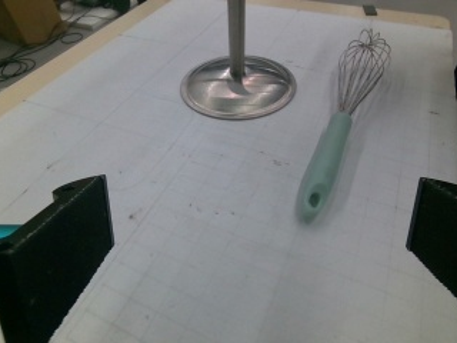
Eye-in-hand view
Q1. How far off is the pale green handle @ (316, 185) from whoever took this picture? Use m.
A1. Its depth is about 0.262 metres.

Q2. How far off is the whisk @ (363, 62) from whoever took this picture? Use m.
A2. Its depth is about 0.438 metres.

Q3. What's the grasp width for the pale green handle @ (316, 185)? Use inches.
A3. Something like 1.1 inches.

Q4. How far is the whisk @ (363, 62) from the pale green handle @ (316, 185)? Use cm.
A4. Close to 26.9 centimetres.

